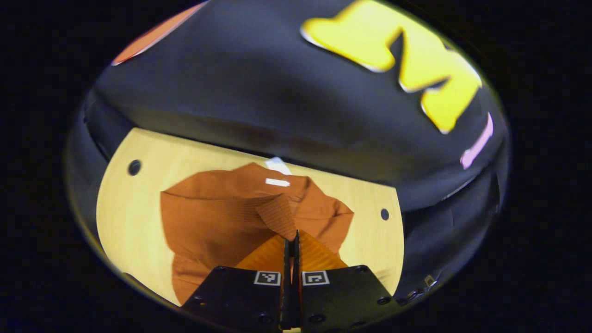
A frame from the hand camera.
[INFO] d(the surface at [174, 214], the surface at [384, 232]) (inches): 25.8
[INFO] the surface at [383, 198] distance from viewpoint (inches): 20.1
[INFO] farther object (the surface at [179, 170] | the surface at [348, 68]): surface at [179, 170]
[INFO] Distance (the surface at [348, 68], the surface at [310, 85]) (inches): 2.3
